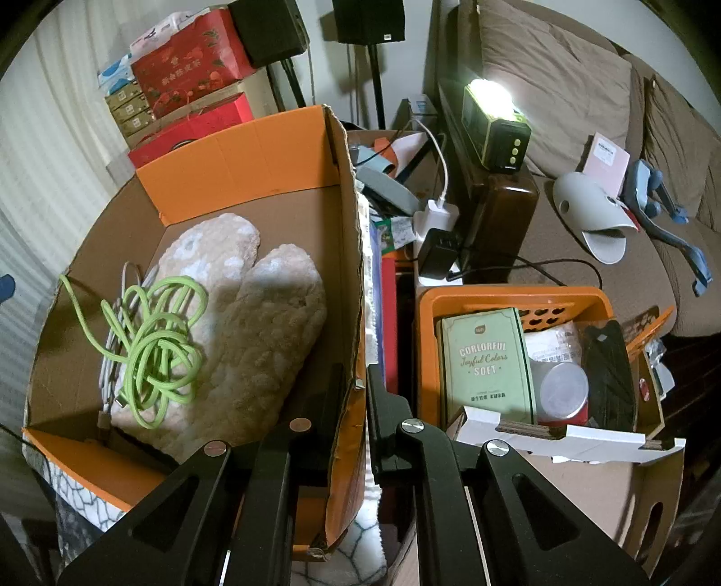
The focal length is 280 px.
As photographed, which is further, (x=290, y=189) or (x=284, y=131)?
(x=290, y=189)

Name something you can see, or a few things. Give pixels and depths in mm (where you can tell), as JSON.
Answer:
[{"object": "cardboard box", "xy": [253, 149], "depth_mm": 238}, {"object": "carton", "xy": [485, 356], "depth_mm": 228}, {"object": "basket", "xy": [514, 295], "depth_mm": 257}, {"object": "sofa", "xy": [563, 104]}, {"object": "tangled cord", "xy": [153, 343]}]

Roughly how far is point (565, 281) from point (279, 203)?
455mm

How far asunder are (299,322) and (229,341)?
46mm

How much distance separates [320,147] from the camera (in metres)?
0.24

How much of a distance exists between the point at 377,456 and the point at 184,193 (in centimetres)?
32.7

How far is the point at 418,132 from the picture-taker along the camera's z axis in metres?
0.59

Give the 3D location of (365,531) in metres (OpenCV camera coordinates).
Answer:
(0.007, 0.136, 0.121)

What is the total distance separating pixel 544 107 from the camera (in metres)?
0.43

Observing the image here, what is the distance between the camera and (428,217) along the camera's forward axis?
0.41 m

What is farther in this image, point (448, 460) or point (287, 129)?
point (287, 129)

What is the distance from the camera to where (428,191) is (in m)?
0.52

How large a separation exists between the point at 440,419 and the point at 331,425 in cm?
17.2

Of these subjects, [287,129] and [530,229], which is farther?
[530,229]

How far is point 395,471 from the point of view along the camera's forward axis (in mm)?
68

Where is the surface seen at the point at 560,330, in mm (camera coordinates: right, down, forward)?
(254, 37, 270)

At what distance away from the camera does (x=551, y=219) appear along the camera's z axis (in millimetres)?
454

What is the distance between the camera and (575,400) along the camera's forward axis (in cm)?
17.5
